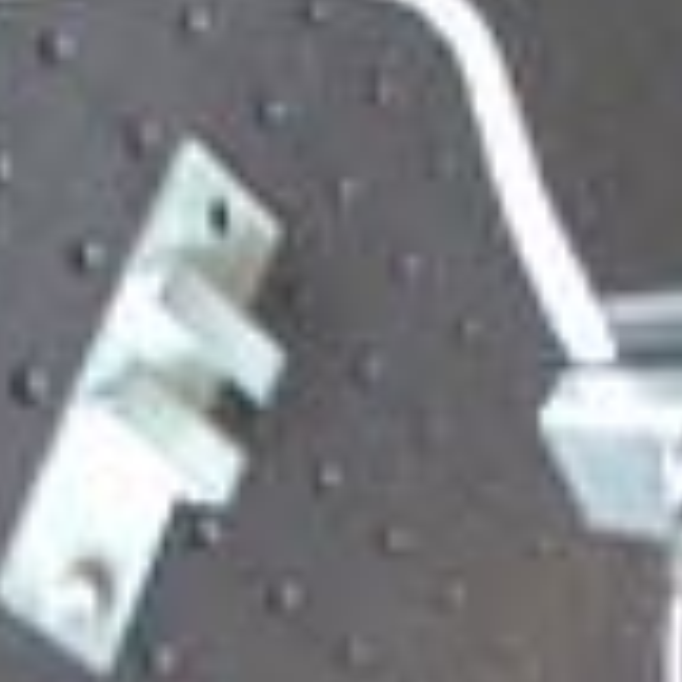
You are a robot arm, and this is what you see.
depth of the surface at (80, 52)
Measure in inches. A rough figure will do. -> About 8 inches
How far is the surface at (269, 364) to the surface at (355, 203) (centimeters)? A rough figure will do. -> About 6 centimeters
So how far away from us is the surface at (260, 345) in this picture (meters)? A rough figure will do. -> About 0.20 meters
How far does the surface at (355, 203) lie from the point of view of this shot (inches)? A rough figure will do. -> About 10 inches
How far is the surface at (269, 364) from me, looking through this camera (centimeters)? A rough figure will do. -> About 21 centimeters
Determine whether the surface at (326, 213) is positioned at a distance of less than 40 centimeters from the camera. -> Yes
